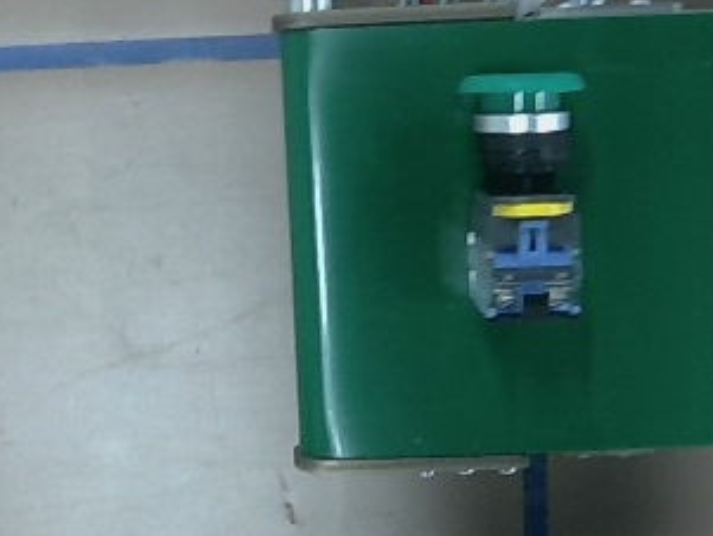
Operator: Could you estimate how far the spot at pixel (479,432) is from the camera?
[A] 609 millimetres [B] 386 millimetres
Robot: [B] 386 millimetres
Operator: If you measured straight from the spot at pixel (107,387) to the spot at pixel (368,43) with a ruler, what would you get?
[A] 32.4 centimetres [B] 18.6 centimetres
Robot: [B] 18.6 centimetres
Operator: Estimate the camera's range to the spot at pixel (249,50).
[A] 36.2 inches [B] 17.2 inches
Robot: [B] 17.2 inches
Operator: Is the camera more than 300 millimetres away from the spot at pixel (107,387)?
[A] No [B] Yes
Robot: [B] Yes
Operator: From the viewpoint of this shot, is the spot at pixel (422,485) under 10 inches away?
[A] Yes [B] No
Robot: [B] No
